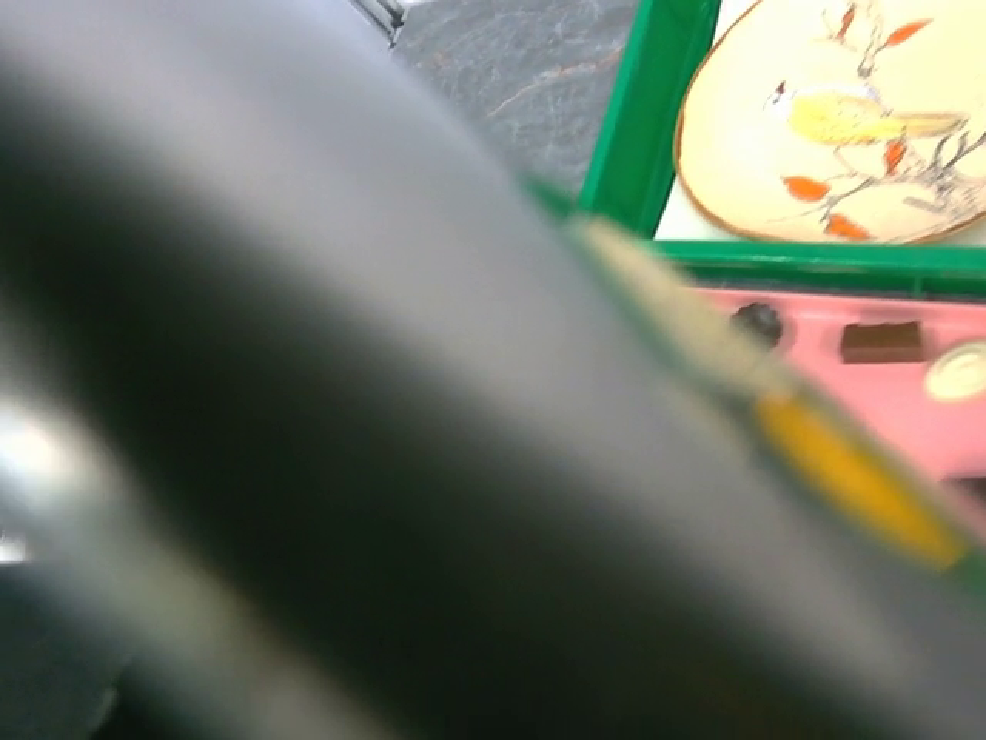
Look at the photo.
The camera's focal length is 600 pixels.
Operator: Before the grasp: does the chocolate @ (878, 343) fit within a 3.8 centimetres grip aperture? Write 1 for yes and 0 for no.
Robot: 1
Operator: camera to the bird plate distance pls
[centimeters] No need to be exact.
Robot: About 34 centimetres.
